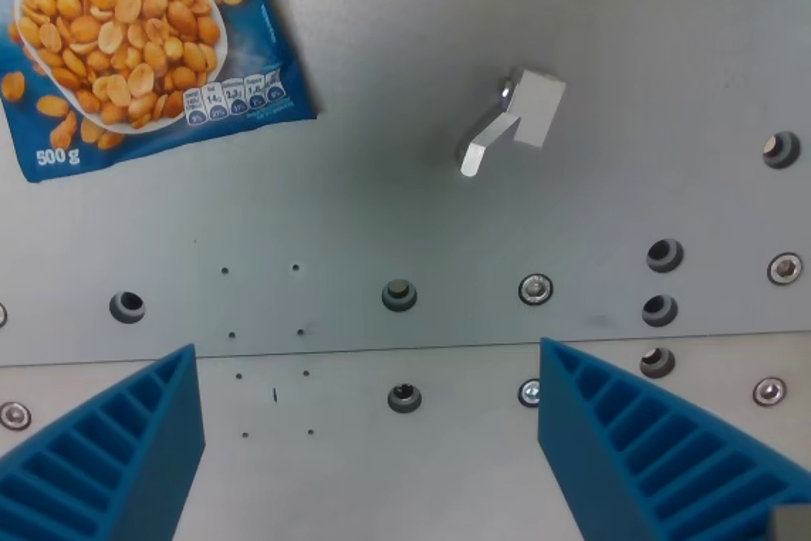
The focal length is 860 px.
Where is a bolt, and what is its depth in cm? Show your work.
Pixel: (399, 291)
Edges: (381, 296), (416, 296)
Size in the image = 416 - 381 = 35 px
Real size ≈ 1.9 cm
Distance = focal length · real size / size in the image = 860 · 1.9 / 35 = 46.7 cm
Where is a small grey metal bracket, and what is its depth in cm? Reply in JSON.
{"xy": [514, 119], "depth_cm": 39.7}
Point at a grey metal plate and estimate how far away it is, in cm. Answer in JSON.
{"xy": [371, 208], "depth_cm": 43.3}
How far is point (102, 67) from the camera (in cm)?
38.5
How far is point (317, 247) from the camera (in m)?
0.442
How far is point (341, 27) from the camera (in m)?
0.396
